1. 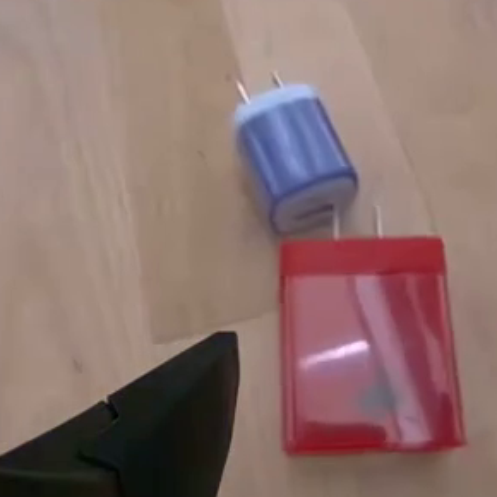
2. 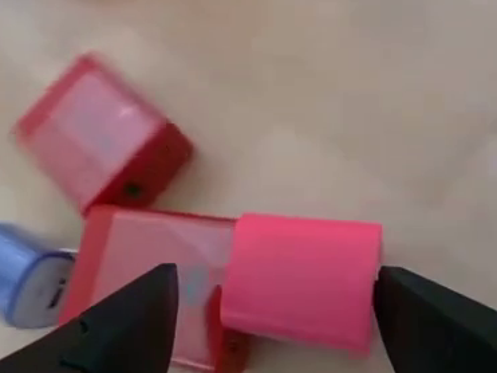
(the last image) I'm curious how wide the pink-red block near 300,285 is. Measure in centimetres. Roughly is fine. 4 centimeters, roughly.
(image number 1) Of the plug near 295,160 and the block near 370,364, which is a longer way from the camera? The plug is further.
